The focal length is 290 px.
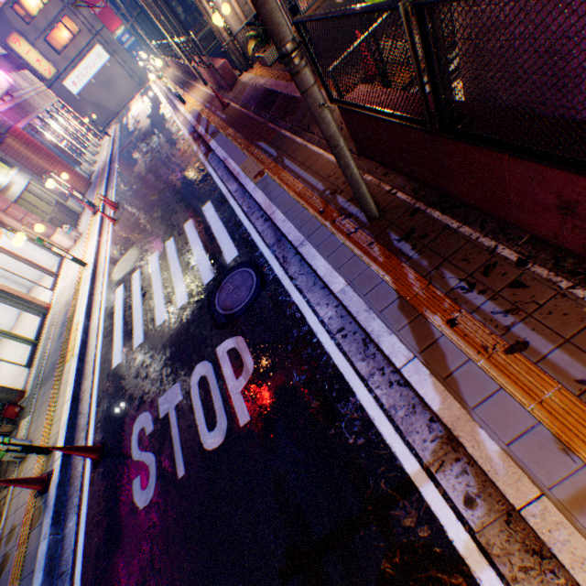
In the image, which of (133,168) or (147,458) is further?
(133,168)

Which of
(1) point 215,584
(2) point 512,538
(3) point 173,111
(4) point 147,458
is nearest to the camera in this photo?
(2) point 512,538

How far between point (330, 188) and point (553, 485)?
4.87m

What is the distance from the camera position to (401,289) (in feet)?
11.9

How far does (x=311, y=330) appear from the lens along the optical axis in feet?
14.2

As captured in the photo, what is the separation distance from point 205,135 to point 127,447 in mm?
10897

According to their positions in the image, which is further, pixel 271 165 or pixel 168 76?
pixel 168 76

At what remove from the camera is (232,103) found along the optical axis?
11703 mm

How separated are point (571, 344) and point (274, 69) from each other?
11.8m

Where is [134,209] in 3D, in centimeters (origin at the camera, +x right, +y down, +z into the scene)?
(-678, -357, 1250)

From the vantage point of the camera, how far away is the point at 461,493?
2.58 metres

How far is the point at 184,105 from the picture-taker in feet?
53.6

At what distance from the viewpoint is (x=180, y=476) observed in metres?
4.31

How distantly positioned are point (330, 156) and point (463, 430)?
5.28 metres

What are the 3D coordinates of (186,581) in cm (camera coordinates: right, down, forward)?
(-128, 346, 351)

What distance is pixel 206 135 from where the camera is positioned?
11.4 m

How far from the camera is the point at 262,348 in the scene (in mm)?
4684

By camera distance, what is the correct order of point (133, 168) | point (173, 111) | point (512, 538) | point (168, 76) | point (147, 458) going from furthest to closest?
point (168, 76), point (173, 111), point (133, 168), point (147, 458), point (512, 538)

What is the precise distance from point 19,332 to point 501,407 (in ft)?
52.1

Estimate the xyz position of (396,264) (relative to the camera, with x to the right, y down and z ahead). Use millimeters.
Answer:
(1366, -379, 3852)

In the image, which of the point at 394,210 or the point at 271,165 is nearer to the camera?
the point at 394,210

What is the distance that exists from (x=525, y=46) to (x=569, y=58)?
523mm

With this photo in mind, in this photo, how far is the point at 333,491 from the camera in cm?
313
